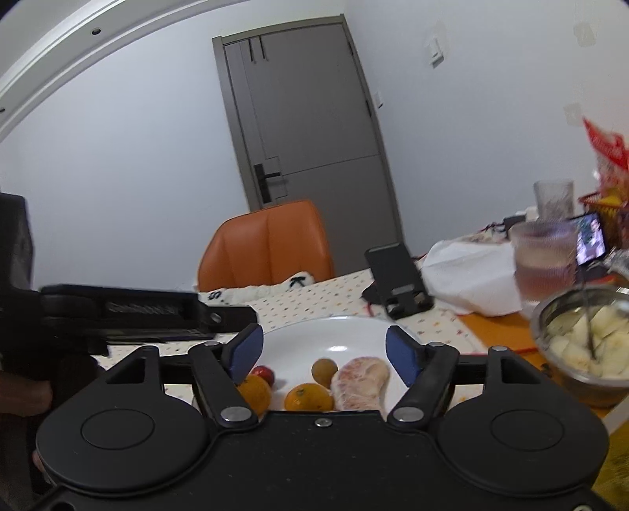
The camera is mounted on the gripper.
Of point x=376, y=35 and point x=168, y=254, the lower depth value goes to point x=376, y=35.
The camera sees point x=152, y=164 at a depth of 1.57 metres.
The distance from the camera to point x=291, y=383 is 0.28 metres.
Seen from the camera, point x=453, y=235 lies at a depth of 1.21 metres.
Of the two, point x=495, y=349 and point x=282, y=305, the one nearest the camera is point x=495, y=349.
